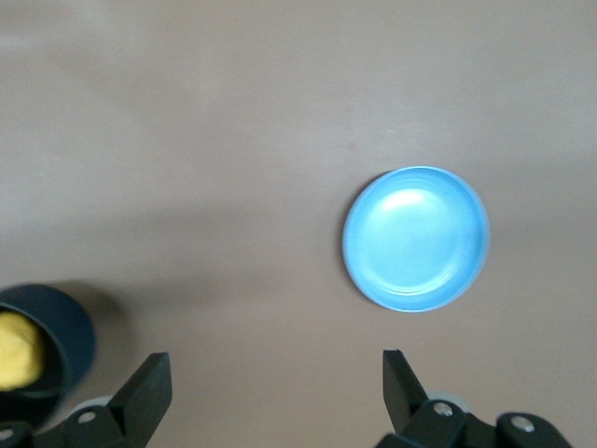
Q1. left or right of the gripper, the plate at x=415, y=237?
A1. right

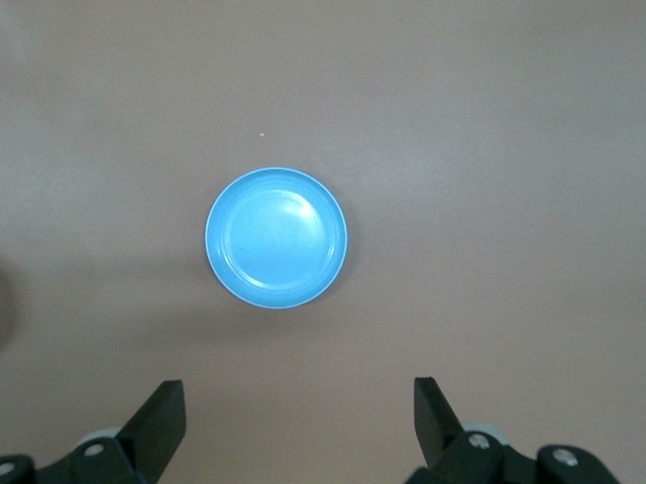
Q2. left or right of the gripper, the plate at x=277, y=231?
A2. left

